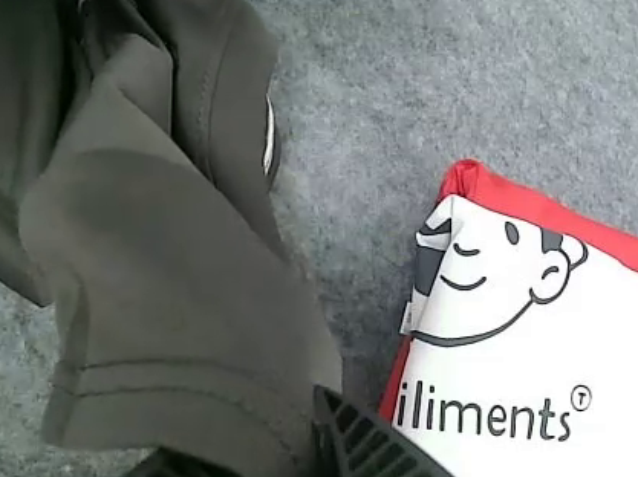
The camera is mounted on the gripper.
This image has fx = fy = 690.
(1) Depth check: is the spot at pixel (124, 438) in front of the spot at pixel (530, 236) from the camera's point of view?
1: No
2: Yes
Solution: 2
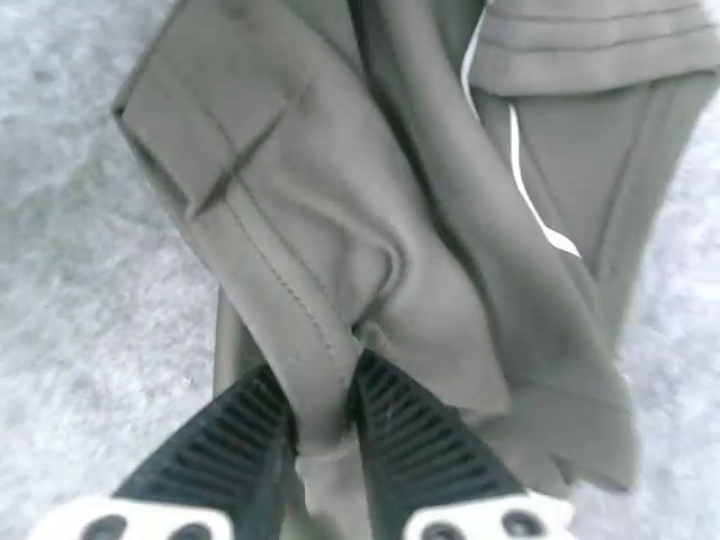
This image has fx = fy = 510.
(2) Depth check: is the spot at pixel (700, 222) in front of the spot at pixel (380, 308) from the camera's point of view?
1: No
2: Yes
Solution: 1
